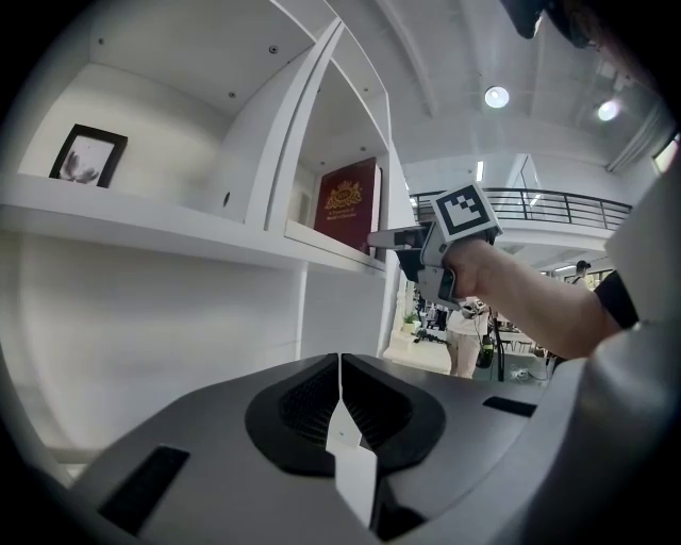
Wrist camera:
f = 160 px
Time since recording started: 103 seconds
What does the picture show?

A person's arm with a marker-tagged gripper reaches toward a dark red book on a white shelf, seen past another gripper in a bright, high-ceilinged room.

Find the distance between the book seen at (346, 202) and the surface at (364, 136). (Unit: centimetres) A rough figure will do. Digits only.

17

distance camera the surface at (412, 157)
(Unit: centimetres) A rough figure will do. Digits only.

357

Between the surface at (367, 372) and the surface at (425, 174), which is further from where the shot was taken?

surface at (425, 174)

The book seen at (346, 202) or the surface at (316, 167), which one's closer?

book seen at (346, 202)

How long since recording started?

103 seconds

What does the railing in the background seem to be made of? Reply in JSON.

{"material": "metal"}

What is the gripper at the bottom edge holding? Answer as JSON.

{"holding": null}

